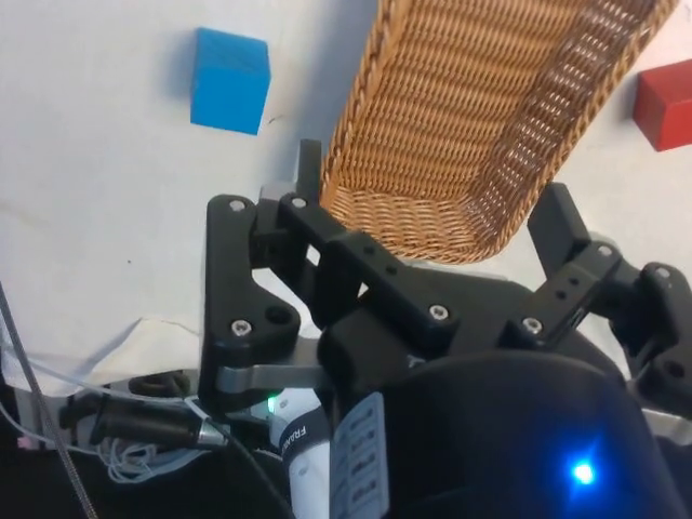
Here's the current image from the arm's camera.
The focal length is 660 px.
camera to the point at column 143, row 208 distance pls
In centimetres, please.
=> 58.9 centimetres
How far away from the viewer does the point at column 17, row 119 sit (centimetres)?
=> 50.6 centimetres
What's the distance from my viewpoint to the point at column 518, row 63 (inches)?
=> 20.2 inches
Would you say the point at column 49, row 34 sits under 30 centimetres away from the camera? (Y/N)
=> N
